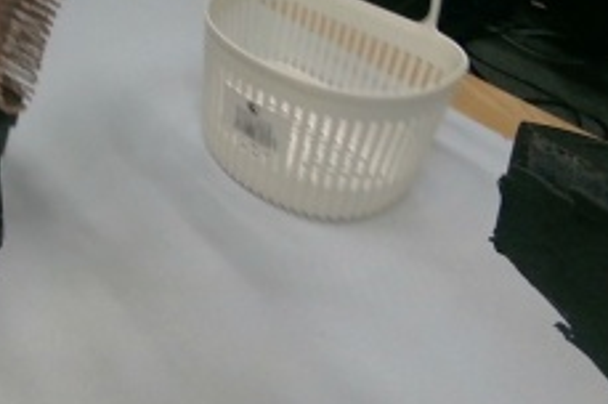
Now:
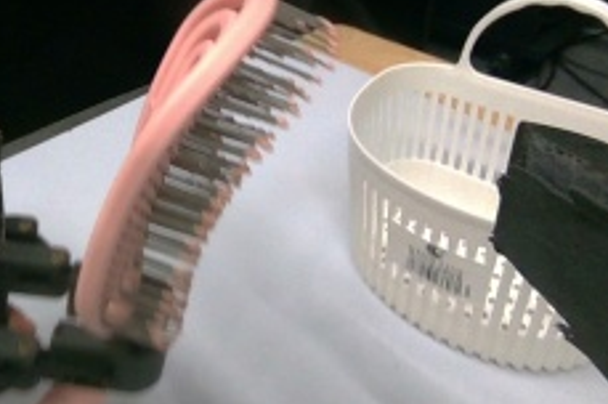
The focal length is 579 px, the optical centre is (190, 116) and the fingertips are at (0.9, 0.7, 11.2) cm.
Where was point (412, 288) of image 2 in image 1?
[240, 148]
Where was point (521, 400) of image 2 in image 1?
[309, 238]
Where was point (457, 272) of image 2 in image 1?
[268, 126]
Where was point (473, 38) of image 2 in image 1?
out of view
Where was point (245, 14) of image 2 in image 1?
out of view
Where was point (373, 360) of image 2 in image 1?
[199, 203]
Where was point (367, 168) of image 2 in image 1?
[213, 41]
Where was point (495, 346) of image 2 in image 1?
[293, 195]
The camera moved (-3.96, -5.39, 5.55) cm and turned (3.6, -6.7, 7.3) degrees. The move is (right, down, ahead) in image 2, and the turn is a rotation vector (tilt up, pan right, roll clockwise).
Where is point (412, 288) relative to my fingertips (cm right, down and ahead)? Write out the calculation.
In image 1: (240, 148)
Lens distortion: small
Without the rotation = (240, 148) rotated by (-3.6, 6.7, -7.3) degrees = (316, 174)
Shift in y = 174 − 288 = -114 px
Pixels from centre = 174 − 116 = 58 px
Depth = (focal length × move down − pixels from centre × move ahead) / shift = (579 × (-5.39) − 58 × 5.55) / (-114) = (-3120.81 − 321.9) / (-114) = -3442.71 / (-114) = 30.2 cm
Right of the camera = (x − centre x) × depth / focal length = (412 − 190) × 30.2 / 579 = 11.6 cm
Down from the camera = (y − centre y) × depth / focal length = (288 − 116) × 30.2 / 579 = 9.0 cm
Offset = (right, down, depth) − fingertips = (11.6, 9.0, 30.2) − (0.9, 0.7, 11.2) = (10.7, 8.3, 19.0) cm
If I closed now, would that point be between the fingertips? no
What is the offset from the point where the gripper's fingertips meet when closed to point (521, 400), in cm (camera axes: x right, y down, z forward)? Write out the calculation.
In image 1: (309, 238)
Lens distortion: small
Without the rotation = (309, 238) rotated by (-3.6, 6.7, -7.3) degrees = (402, 260)
Shift in y = 260 − 400 = -140 px
Pixels from centre = 260 − 116 = 144 px
Depth = (focal length × move down − pixels from centre × move ahead) / shift = (579 × (-5.39) − 144 × 5.55) / (-140) = (-3120.81 − 799.2) / (-140) = -3920.01 / (-140) = 28.0 cm
Right of the camera ≈ 16.2 cm
Down from the camera ≈ 13.9 cm
Offset = (right, down, depth) − fingertips = (16.2, 13.9, 28.0) − (0.9, 0.7, 11.2) = (15.3, 13.2, 16.8) cm
If I closed now, would that point be between the fingertips? no
